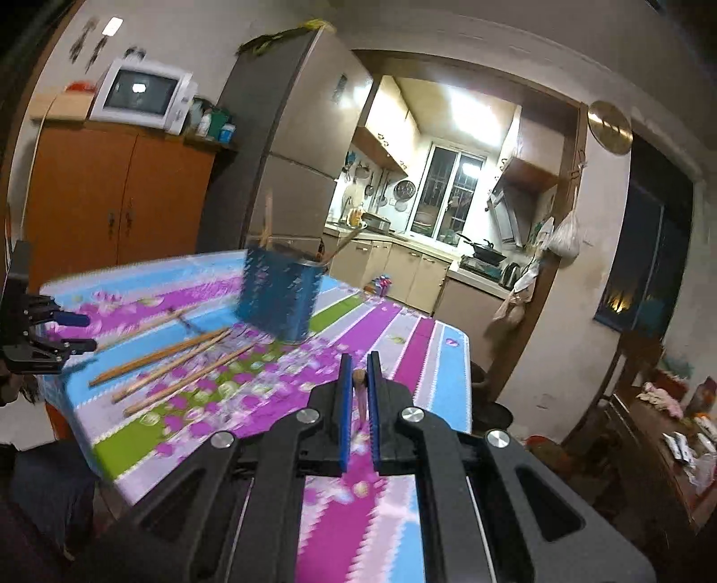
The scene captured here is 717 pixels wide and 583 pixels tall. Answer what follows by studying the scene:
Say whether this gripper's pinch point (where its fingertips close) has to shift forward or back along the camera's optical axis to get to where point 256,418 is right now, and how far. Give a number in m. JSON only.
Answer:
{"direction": "forward", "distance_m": 0.140}

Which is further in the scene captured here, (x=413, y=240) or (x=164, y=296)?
(x=413, y=240)

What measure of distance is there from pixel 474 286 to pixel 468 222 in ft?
6.941

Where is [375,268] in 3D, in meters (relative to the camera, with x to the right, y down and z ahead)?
(0.173, -0.312, 3.033)

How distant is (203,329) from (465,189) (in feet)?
12.319

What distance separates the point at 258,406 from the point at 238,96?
1465mm

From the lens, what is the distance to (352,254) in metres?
2.131

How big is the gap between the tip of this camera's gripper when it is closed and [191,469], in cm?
9.3

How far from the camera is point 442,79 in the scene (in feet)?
4.533

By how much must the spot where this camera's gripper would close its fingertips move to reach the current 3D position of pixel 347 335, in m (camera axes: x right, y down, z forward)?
(-0.026, 0.039, 0.404)

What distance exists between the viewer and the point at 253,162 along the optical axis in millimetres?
1008

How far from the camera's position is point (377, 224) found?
10.452 feet

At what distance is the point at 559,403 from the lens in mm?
1300

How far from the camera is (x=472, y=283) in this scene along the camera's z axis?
5.432 feet

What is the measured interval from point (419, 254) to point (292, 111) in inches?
97.66

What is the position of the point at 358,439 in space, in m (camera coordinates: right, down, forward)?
(-0.002, 0.163, 0.286)

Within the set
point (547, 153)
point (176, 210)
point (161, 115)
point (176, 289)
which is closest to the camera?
point (176, 289)

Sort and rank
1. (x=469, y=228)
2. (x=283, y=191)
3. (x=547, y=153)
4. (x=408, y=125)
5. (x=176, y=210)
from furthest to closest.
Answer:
1. (x=469, y=228)
2. (x=408, y=125)
3. (x=547, y=153)
4. (x=283, y=191)
5. (x=176, y=210)

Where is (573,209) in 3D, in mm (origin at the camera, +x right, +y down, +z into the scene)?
(1156, -474, 1103)

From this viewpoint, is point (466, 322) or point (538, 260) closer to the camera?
point (538, 260)

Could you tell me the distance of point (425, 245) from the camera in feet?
11.261

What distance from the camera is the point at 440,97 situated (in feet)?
6.858

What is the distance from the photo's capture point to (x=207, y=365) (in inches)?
12.64

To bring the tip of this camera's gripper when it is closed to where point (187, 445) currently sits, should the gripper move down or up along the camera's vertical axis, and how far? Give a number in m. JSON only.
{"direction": "down", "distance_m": 0.106}

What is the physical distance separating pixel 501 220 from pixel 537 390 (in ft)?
5.840

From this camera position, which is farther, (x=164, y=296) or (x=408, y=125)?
(x=408, y=125)
